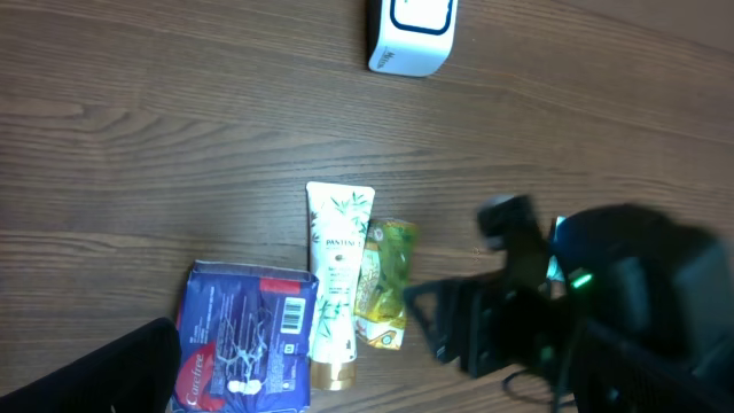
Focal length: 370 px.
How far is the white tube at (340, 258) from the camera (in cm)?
38.6
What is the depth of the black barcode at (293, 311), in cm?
34.9
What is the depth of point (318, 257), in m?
0.392
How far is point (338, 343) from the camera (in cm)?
37.2
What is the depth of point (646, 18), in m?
0.610
